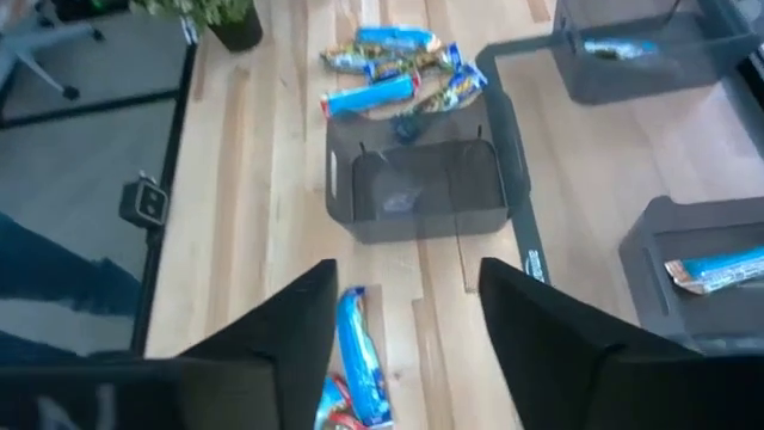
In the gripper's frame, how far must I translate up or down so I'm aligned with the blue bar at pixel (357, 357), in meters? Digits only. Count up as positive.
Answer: -0.210
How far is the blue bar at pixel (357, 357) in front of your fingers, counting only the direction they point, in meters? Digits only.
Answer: 0.208
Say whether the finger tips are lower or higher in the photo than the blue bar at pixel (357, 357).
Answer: higher
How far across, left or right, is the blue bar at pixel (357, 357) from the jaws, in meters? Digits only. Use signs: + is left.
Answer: 0.032
